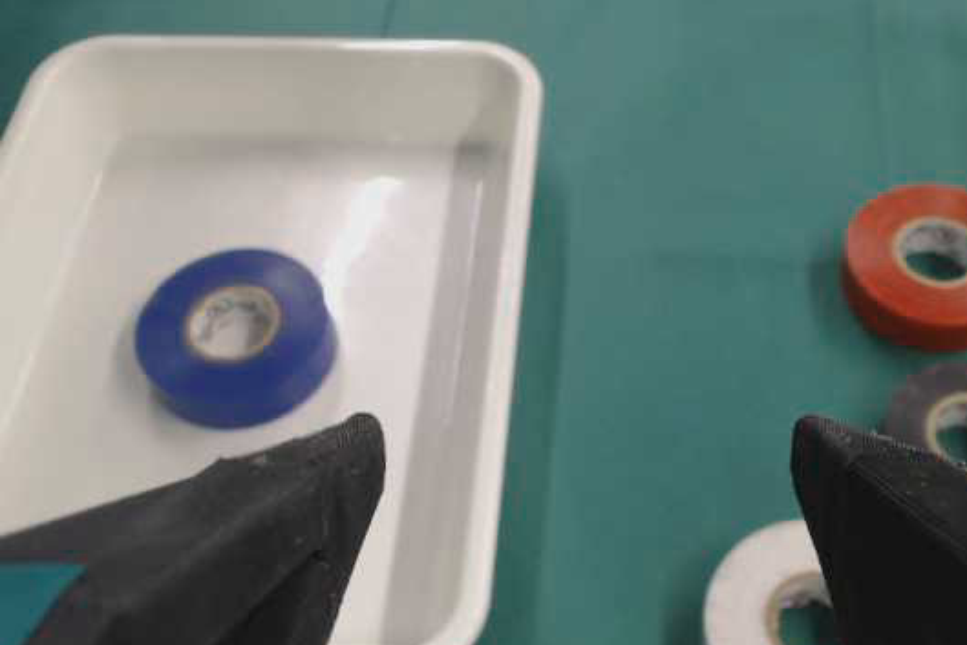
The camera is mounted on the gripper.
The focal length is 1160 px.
The span of the blue roll @ column 233, row 335 from edge to edge is seventy-two millimetres.
The camera's distance to the blue roll @ column 233, row 335 comes out to four hundred seventy millimetres.
